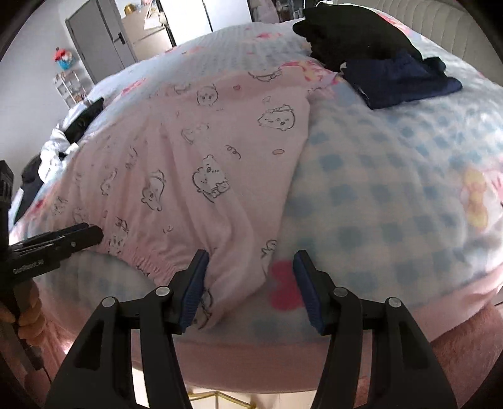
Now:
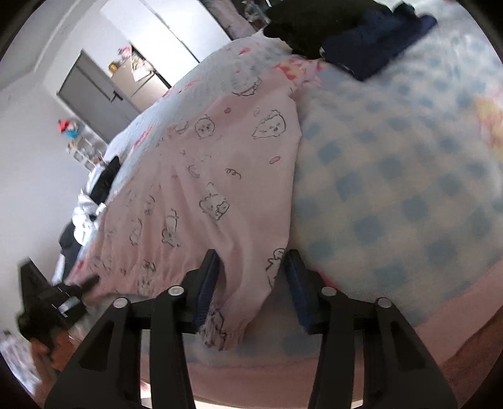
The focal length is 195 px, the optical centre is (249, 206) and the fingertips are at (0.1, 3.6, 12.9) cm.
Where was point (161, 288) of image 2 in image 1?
[134, 252]
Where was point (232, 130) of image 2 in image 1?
[236, 108]
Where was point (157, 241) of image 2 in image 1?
[133, 198]
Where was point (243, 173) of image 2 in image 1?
[242, 154]
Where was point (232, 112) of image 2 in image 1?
[241, 91]
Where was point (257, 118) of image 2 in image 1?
[266, 105]
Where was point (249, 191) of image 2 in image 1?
[248, 174]
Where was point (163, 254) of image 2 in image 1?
[140, 214]
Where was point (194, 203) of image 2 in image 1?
[184, 170]
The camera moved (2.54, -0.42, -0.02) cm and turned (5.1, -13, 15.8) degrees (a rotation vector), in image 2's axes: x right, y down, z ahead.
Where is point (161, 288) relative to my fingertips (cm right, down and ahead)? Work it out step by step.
Match in image 1: (134, 252)
Lens distortion: too large to triangulate
Estimated depth ≈ 14.1 cm
Right of the camera ≈ -7.4 cm
Down from the camera ≈ 6.9 cm
Offset = (right, down, depth) - fingertips = (-7.4, 6.9, 14.1) - (0.1, 3.6, 12.9) = (-7.5, 3.3, 1.2) cm
If I closed now, would that point be between the fingertips? no
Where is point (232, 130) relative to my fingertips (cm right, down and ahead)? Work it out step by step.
Match in image 1: (236, 108)
Lens distortion: too large to triangulate
Estimated depth ≈ 21.7 cm
Right of the camera ≈ -2.1 cm
Down from the camera ≈ -9.0 cm
Offset = (right, down, depth) - fingertips = (-2.1, -9.0, 21.7) - (0.1, 3.6, 12.9) = (-2.2, -12.6, 8.8) cm
If I closed now, would that point be between the fingertips? no
